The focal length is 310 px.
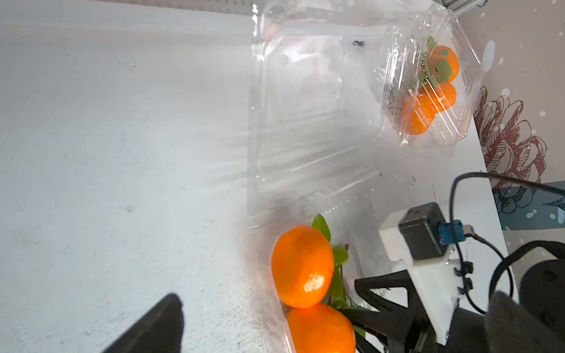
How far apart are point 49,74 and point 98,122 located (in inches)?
1.64

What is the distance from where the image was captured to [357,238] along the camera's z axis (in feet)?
1.227

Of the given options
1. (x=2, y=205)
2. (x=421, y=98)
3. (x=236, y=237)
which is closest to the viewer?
(x=2, y=205)

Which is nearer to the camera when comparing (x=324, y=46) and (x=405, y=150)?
(x=324, y=46)

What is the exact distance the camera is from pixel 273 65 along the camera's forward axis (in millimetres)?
341

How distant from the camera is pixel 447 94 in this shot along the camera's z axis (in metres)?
0.440

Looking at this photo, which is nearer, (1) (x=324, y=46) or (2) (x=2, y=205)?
(2) (x=2, y=205)

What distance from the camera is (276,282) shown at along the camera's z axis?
0.906 ft

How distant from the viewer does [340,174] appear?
373 millimetres

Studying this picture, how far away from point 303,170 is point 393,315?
156 mm

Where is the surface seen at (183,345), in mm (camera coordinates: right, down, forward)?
(-69, 115, 266)

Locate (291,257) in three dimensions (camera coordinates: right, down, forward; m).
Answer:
(0.010, 0.060, 0.266)

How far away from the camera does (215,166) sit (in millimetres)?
294

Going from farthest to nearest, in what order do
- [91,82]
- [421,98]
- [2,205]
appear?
[421,98], [91,82], [2,205]

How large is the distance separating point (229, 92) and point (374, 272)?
0.257m

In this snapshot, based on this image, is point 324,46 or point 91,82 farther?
point 324,46

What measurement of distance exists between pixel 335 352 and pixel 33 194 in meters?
0.238

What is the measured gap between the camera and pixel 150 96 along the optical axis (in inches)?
10.72

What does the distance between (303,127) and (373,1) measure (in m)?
0.148

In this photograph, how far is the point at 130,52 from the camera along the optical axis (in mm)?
268

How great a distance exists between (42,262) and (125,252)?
4.4 centimetres

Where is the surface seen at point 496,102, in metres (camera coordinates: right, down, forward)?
(0.477, -0.153, 0.614)

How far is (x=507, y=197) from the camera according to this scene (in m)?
0.625
